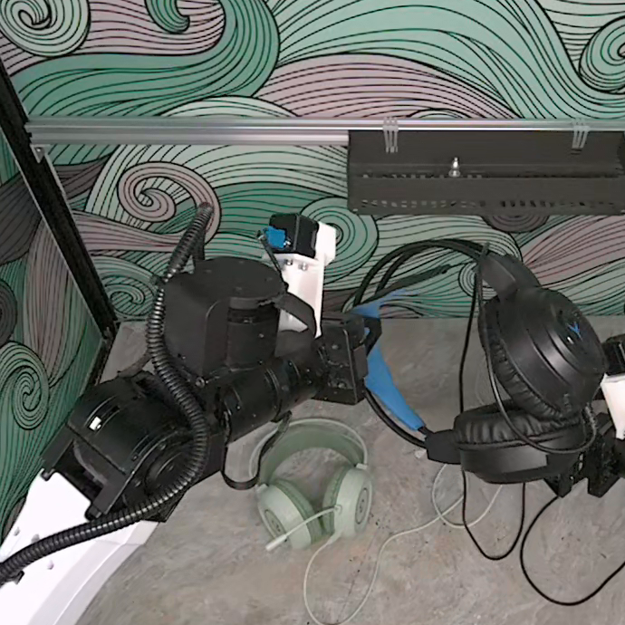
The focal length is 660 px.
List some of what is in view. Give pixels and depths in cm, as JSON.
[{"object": "aluminium horizontal rail", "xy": [55, 132], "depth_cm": 96.9}]
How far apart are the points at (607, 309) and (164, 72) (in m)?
0.872
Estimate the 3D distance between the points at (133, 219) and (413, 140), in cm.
50.3
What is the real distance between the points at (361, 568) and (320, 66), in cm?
71.4
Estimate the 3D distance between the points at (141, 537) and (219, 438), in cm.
7.6
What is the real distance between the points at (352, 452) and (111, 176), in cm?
59.0
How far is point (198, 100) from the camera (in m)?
0.968
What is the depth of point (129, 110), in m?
0.975
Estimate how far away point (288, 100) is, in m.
0.970
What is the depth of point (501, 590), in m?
0.912
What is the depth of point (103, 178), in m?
1.065
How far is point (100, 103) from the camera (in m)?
0.966
